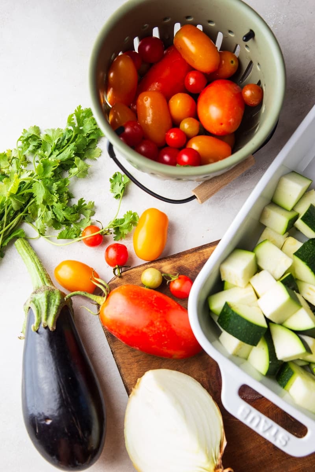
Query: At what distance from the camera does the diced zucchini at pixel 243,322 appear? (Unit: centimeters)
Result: 54.5 centimeters.
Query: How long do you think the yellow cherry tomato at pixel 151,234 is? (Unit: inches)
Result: 2.1 inches.
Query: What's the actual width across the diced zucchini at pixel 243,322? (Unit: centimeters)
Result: 3.0 centimeters.
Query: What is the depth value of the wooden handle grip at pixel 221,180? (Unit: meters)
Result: 0.614 meters.
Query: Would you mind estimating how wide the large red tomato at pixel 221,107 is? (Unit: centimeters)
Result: 5.2 centimeters.
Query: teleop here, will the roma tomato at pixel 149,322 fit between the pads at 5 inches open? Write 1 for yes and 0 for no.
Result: 1
